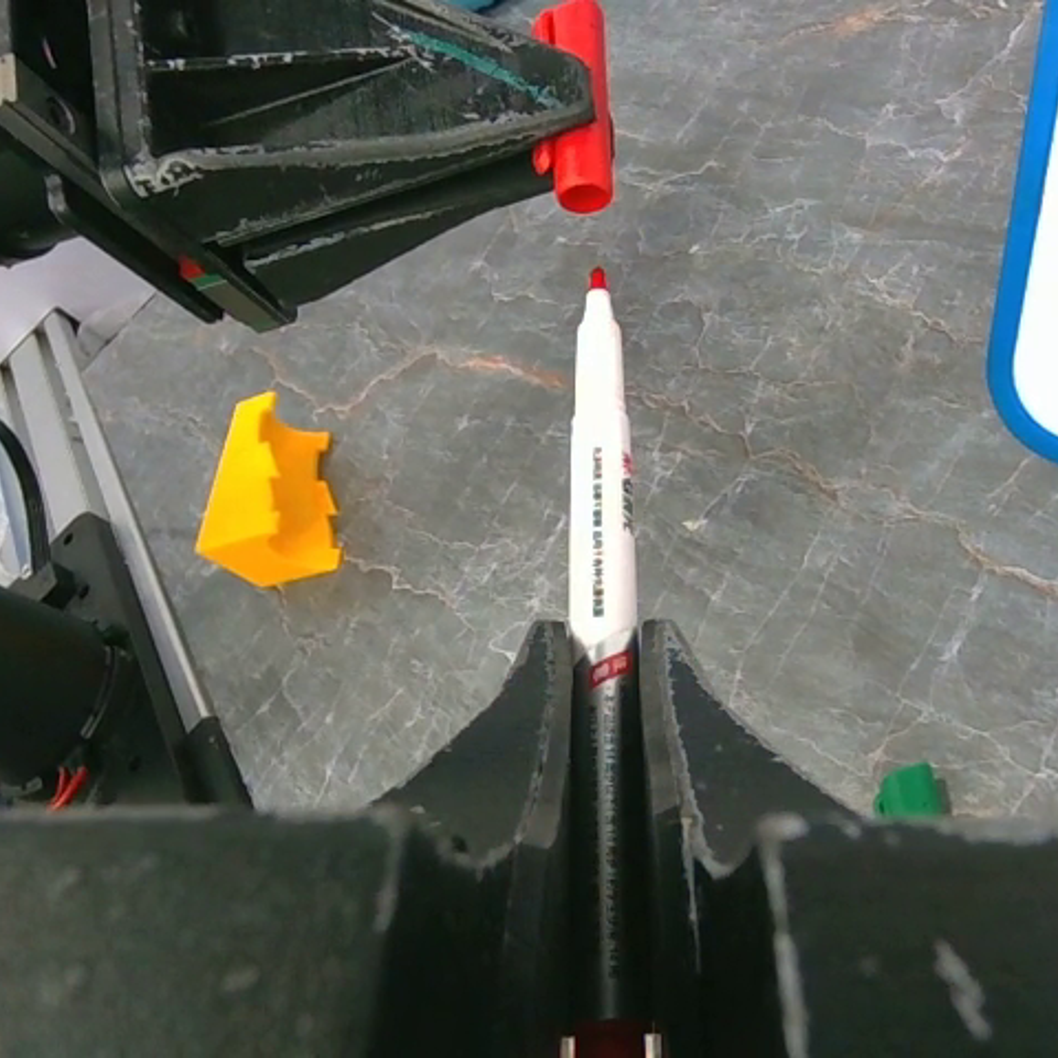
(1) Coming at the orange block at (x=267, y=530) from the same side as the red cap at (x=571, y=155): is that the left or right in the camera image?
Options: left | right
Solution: right
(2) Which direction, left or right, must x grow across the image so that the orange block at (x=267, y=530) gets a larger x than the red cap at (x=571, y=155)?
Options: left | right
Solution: left
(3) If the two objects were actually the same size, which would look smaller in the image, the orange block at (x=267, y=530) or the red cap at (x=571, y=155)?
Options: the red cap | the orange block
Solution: the orange block
